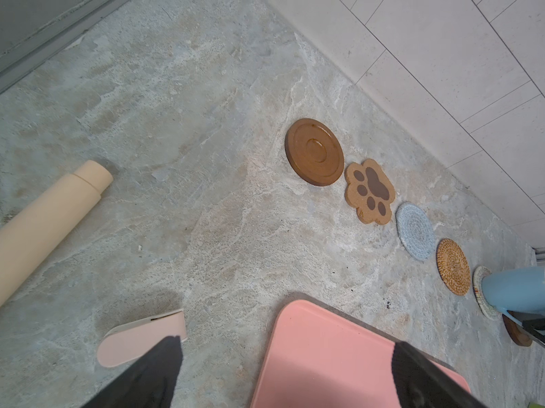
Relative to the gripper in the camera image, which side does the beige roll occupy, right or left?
left
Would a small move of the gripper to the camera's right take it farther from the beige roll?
yes
